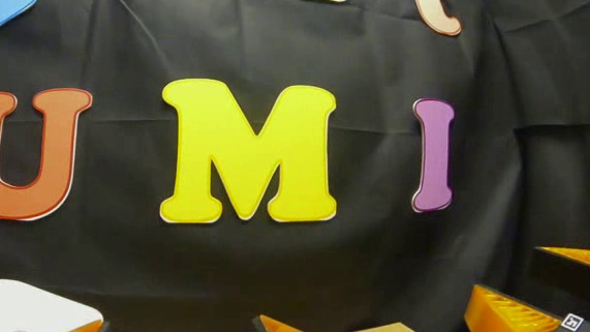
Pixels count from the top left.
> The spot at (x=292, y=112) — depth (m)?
0.658 m.
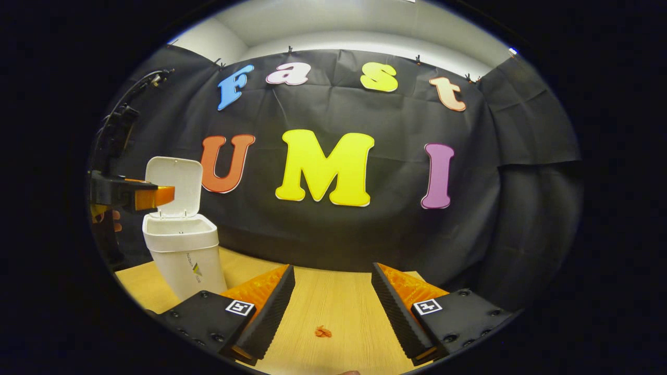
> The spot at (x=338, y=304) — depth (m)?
0.428 m.
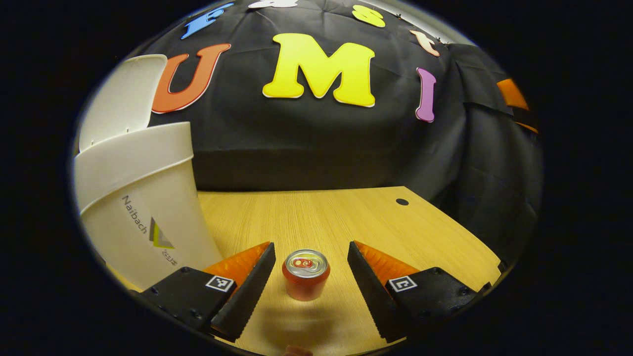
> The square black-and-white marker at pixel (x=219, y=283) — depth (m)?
0.059 m.
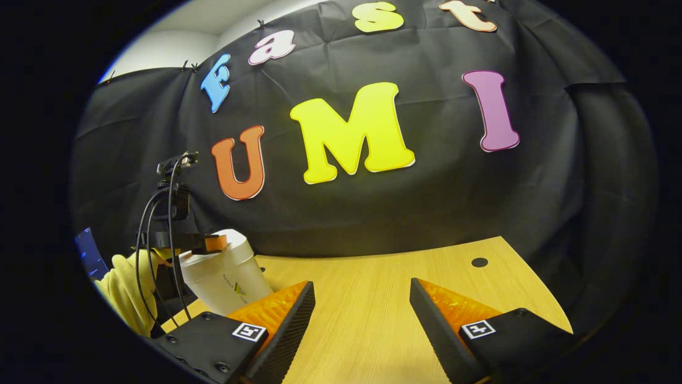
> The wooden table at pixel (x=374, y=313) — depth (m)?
0.405 m.
